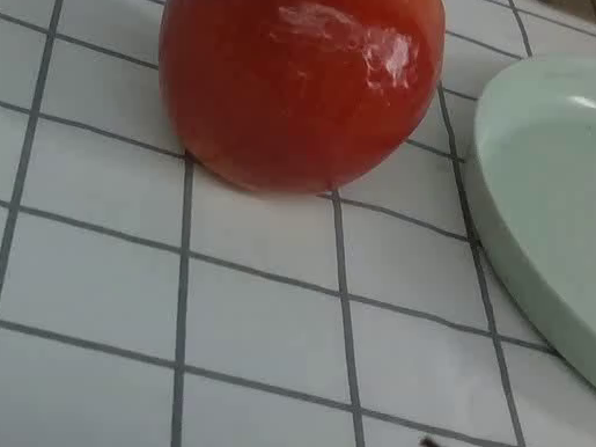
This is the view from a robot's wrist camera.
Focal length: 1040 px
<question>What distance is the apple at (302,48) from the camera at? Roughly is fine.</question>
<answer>27 cm</answer>
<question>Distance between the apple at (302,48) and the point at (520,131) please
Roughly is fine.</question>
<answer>14 cm</answer>
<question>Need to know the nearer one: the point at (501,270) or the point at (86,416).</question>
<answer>The point at (86,416)</answer>
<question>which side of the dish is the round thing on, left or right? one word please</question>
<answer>left</answer>
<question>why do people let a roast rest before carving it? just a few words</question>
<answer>so it keeps its juices</answer>
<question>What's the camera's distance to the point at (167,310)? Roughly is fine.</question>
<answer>26 cm</answer>
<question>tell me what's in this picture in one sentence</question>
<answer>a shiny red, round fruit-like object sits near part of a pale green dish on a white surface with a grey grid pattern.</answer>
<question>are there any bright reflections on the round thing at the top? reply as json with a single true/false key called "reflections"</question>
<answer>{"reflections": true}</answer>
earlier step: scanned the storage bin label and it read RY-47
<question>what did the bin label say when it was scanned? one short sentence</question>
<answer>the bin label read RY-47.</answer>
